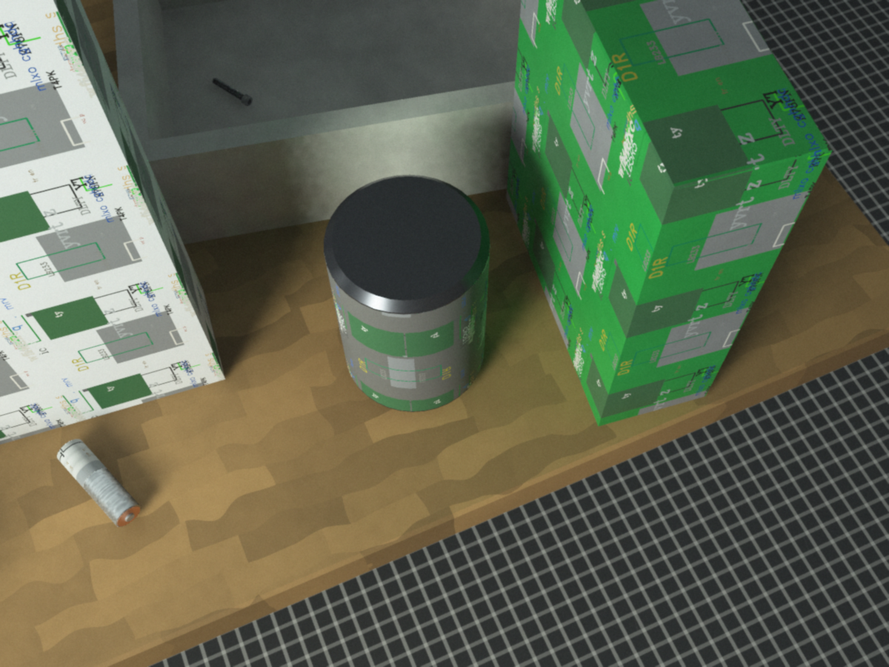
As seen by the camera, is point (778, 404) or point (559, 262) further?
point (778, 404)

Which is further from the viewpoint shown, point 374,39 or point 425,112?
point 374,39

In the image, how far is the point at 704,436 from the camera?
1533 mm

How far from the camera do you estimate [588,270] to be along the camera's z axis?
461 millimetres

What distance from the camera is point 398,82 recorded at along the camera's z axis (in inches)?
24.66

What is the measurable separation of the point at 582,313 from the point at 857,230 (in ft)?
0.642

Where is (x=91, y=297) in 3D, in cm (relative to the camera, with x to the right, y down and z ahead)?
(-15.3, -1.6, 43.3)

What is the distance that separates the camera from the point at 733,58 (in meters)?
0.367

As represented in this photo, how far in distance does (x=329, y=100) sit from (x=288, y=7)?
8.7cm

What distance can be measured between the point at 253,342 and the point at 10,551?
15.8 centimetres

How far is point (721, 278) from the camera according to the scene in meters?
0.408

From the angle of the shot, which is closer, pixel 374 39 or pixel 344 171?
pixel 344 171

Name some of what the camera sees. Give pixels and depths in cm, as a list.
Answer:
- can (410, 289): 42.8 cm
- box (653, 185): 35.5 cm

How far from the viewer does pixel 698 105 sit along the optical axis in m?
0.357

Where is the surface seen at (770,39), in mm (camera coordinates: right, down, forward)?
(628, -567, 1930)

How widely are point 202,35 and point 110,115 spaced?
0.310 m

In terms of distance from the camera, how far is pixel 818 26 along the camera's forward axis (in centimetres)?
194.5

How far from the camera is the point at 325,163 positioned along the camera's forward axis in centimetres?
53.6
